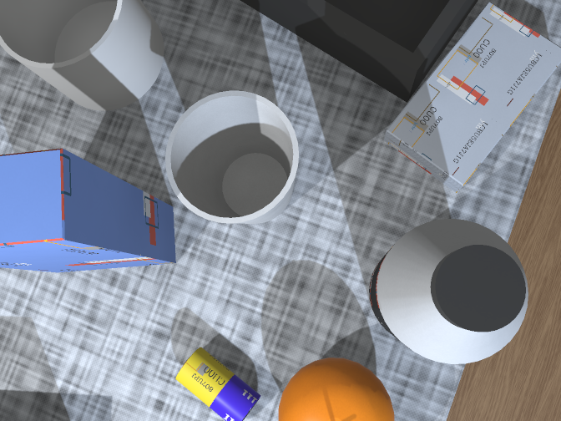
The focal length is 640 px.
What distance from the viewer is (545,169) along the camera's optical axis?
1.126 meters

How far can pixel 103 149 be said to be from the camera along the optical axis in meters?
0.452

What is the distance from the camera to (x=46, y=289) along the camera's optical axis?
442 millimetres

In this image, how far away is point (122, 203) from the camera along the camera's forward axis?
13.21 inches

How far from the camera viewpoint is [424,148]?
1.317 ft

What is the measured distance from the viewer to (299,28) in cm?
43.3

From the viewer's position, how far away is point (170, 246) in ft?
1.393

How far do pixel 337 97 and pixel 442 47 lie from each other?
7.4 cm

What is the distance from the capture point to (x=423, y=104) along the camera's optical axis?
1.329 feet

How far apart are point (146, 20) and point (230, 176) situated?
0.384ft

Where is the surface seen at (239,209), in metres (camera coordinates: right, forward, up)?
(-0.028, 0.432, 0.001)

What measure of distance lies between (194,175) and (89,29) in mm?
162

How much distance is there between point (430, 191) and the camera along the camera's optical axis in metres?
0.424

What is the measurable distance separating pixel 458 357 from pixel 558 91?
0.234 meters

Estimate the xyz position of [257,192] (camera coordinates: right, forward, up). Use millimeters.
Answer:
(-16, 432, 12)

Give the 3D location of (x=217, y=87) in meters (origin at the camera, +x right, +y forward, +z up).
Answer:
(-0.045, 0.449, 0.087)

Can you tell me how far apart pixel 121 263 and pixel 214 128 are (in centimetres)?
10.6

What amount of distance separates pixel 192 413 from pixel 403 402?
0.450 feet
